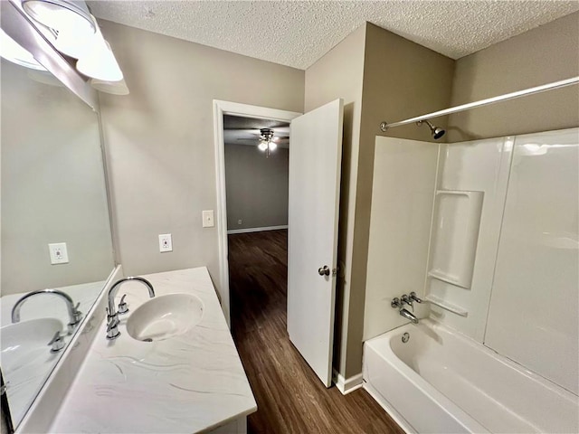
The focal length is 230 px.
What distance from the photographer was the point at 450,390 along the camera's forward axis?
167 cm

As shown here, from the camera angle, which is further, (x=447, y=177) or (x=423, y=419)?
(x=447, y=177)

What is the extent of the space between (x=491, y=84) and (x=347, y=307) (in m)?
1.76

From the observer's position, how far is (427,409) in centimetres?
127

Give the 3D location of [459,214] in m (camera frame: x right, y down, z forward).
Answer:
(1.23, -0.02, 1.70)

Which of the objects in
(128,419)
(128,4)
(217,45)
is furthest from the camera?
(217,45)

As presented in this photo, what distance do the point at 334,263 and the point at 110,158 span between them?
1.53 m

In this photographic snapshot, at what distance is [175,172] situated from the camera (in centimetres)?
161

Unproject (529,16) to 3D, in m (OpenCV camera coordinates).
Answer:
(1.27, -1.06, 1.24)

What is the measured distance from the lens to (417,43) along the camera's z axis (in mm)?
1522

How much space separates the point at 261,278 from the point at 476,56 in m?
3.26

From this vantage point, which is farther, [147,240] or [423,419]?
[147,240]

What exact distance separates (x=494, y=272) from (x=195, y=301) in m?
1.92

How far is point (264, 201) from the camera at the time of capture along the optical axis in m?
6.51

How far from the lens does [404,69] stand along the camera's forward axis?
58.8 inches

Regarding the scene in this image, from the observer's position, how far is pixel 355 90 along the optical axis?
4.62 ft

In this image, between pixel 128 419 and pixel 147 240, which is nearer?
pixel 128 419

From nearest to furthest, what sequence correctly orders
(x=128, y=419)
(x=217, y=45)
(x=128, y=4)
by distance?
(x=128, y=419)
(x=128, y=4)
(x=217, y=45)

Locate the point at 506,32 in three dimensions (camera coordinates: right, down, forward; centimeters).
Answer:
(127, -109, 138)

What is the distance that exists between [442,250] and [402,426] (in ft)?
3.93

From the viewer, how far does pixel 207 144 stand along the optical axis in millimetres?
1666

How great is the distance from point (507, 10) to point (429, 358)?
2241 millimetres

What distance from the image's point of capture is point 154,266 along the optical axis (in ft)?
5.39
